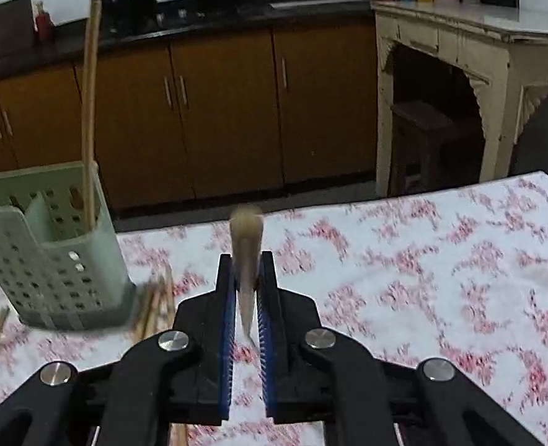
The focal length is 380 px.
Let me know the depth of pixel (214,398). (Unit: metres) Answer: 0.071
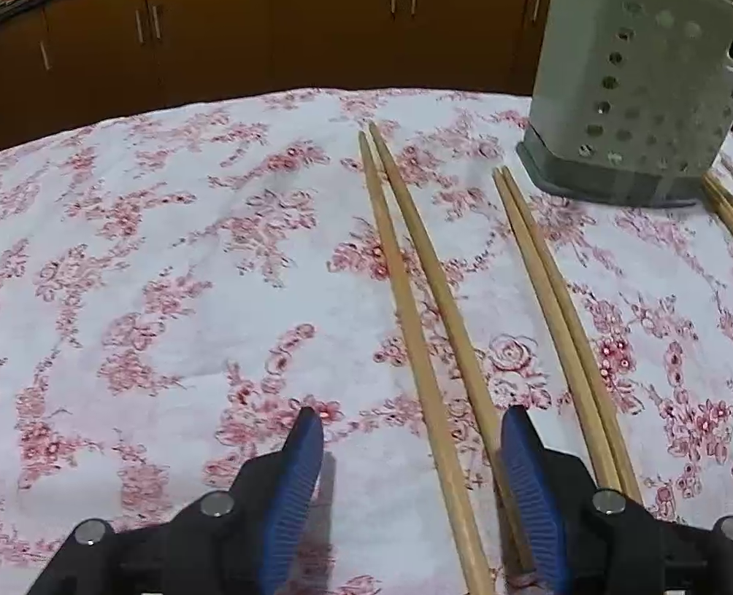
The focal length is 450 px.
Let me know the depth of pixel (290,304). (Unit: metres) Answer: 0.185
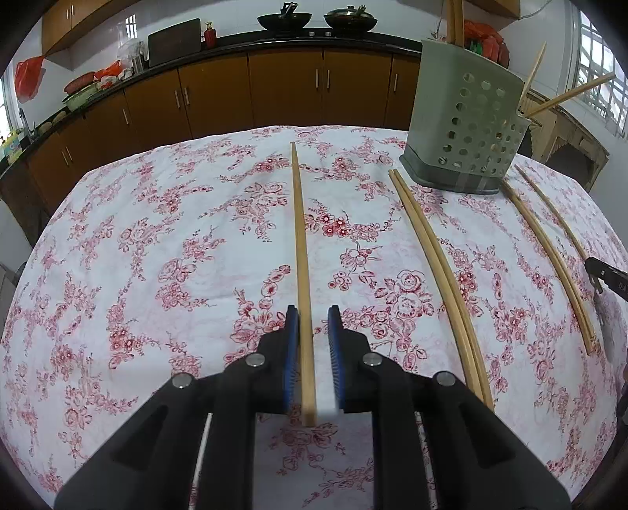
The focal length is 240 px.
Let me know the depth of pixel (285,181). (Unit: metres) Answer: 0.212
